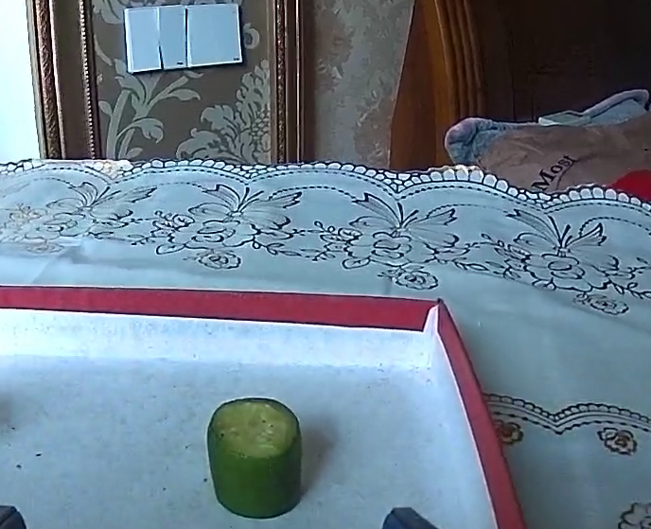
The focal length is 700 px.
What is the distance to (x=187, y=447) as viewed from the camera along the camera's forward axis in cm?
25.9

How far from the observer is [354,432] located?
27.6cm

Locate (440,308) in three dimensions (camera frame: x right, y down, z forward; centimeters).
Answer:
(5.1, 1.9, 31.2)

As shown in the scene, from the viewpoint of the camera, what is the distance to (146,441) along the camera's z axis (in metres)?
0.261

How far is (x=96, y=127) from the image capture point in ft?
2.922

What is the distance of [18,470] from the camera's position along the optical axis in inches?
9.41

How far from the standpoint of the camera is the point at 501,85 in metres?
1.220

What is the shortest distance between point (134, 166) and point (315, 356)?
0.355 m

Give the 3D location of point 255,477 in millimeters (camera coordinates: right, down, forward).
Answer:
(-22, 68, 220)

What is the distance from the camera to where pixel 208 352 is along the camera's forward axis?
315mm

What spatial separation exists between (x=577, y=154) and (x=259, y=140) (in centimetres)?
49.3

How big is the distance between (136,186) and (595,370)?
390 millimetres

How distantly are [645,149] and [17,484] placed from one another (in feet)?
4.007

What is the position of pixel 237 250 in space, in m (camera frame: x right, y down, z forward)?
(-0.055, -0.009, 0.445)

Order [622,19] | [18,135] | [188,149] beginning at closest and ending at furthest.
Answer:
[18,135]
[188,149]
[622,19]

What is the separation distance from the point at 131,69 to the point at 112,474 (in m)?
0.756

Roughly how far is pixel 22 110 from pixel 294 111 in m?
0.419

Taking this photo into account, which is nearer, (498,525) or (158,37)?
(498,525)

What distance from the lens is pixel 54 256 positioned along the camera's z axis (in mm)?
420

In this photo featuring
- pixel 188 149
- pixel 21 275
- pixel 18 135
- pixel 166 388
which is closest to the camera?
pixel 166 388

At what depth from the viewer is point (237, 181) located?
1.869 ft

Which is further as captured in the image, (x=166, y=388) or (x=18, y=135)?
(x=18, y=135)
